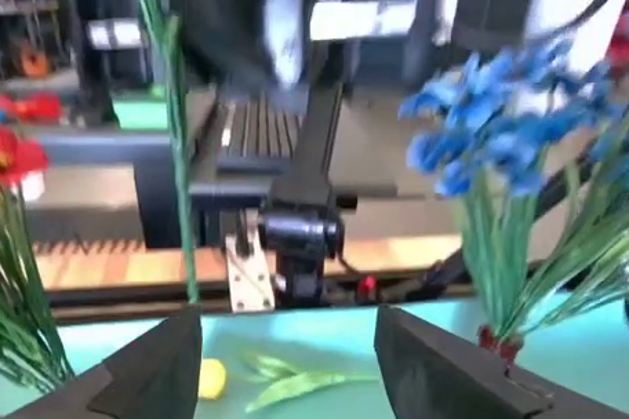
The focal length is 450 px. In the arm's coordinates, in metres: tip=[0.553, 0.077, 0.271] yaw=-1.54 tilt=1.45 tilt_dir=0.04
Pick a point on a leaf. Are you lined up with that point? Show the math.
Leaf: pixel (300, 385)
Spot straight below the gripper: below the image
Offset right in the image: about 0.029 m
Offset up in the image: about 0.230 m
Image right, in the arm's axes = (cos(yaw), sin(yaw)) = (cos(-1.54), sin(-1.54)) = (0.031, -1.000)
Image up, in the arm's axes = (-sin(yaw), cos(yaw)) = (1.000, 0.031)
Move = offset right * image right + offset up * image up = 0.029 * (0.031, -1.000) + 0.230 * (1.000, 0.031) = (0.231, -0.022) m
New position = tip + move = (0.553, 0.077) + (0.231, -0.022) = (0.784, 0.055) m
Length of the move = sqrt(0.231^2 + (-0.022)^2) = 0.232 m
Lined up (within 0.02 m)? 0.232 >= 0.02, so no
